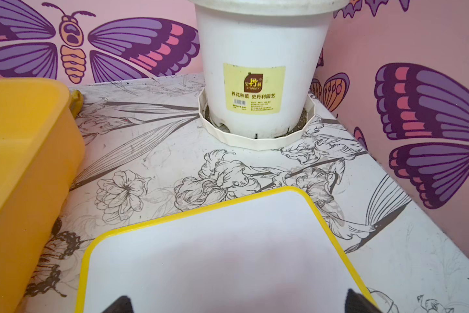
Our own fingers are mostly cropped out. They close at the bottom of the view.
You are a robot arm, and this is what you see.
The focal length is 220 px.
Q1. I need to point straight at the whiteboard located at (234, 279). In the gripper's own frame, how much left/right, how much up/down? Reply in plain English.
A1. You'd move 0.2in left and 2.2in down.

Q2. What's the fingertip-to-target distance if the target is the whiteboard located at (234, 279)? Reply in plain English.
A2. Close to 3.4in.

